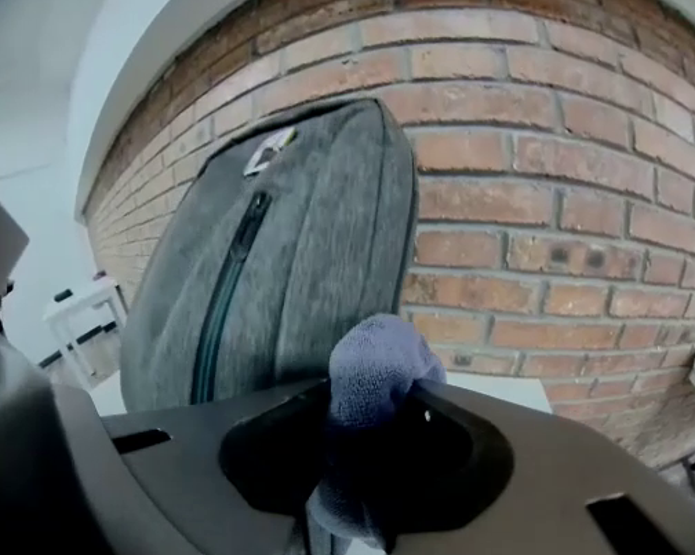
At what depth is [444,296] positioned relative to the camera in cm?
26.6

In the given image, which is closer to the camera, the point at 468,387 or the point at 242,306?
the point at 242,306

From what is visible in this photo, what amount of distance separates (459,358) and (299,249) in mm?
306

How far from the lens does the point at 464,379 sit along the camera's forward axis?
0.285 meters

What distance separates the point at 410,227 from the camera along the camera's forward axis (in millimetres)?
138

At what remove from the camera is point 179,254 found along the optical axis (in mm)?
148

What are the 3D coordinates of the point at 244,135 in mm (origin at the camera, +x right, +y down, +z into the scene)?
(-137, -183, 229)

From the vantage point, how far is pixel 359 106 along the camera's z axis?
0.148 meters

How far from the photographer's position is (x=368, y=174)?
4.95 inches

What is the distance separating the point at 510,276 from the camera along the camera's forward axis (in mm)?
220

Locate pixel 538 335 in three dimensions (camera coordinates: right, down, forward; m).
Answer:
(0.273, 0.085, 0.225)

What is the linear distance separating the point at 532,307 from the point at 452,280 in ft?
0.400

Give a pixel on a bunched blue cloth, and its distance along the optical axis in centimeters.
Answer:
[379,365], 7.7 centimeters

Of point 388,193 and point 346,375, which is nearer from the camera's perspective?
point 346,375

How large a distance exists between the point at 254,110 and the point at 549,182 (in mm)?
436

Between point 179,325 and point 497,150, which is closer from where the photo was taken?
point 179,325

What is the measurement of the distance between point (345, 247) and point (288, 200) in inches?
1.91

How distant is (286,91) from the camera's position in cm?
24.7
